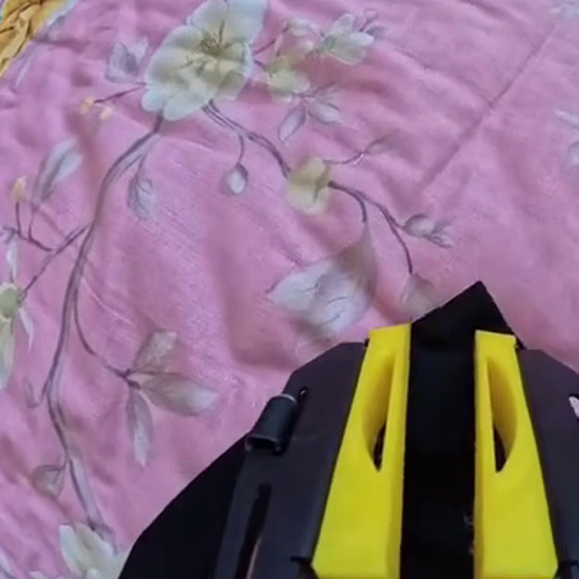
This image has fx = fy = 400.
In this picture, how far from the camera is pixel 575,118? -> Close to 17cm.
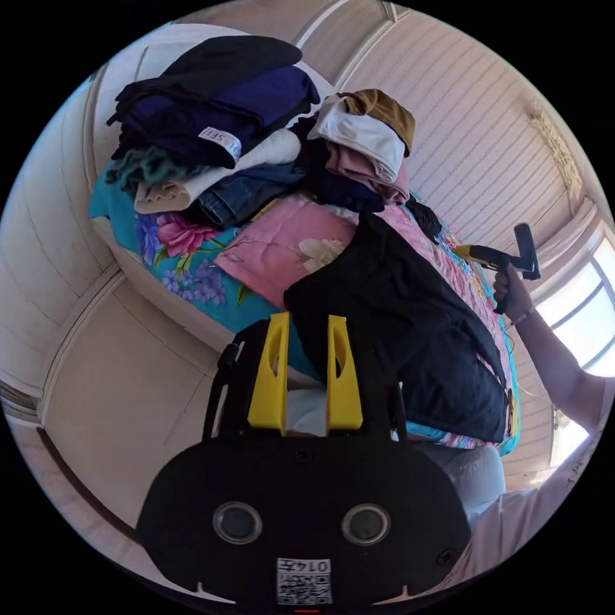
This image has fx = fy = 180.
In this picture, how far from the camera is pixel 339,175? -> Close to 33cm.
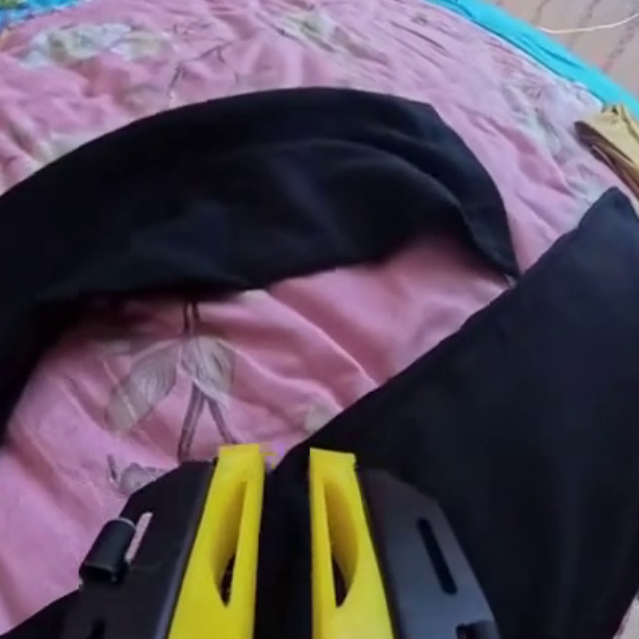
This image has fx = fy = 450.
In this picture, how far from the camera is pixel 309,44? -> Close to 52cm.
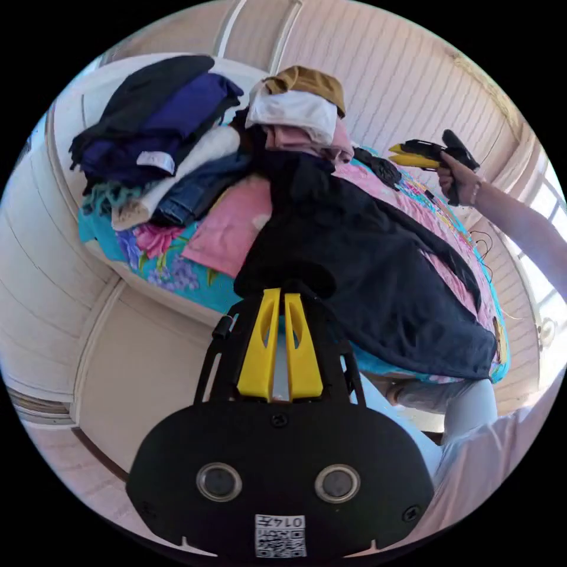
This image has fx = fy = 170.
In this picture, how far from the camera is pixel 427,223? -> Close to 58cm.
